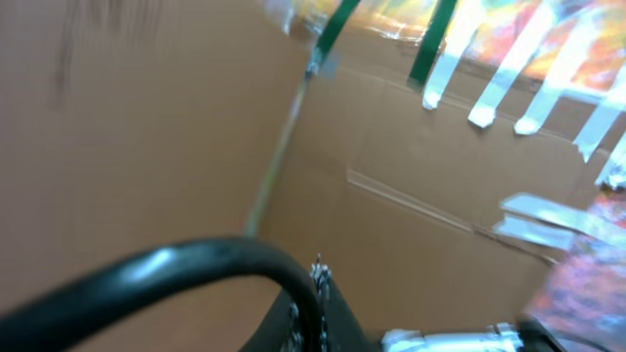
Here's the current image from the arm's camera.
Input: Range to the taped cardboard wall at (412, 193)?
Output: 91.1cm
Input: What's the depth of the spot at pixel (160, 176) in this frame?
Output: 53.8cm
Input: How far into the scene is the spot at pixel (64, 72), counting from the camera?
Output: 33.4cm
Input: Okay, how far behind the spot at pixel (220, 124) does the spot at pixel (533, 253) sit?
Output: 20.5cm
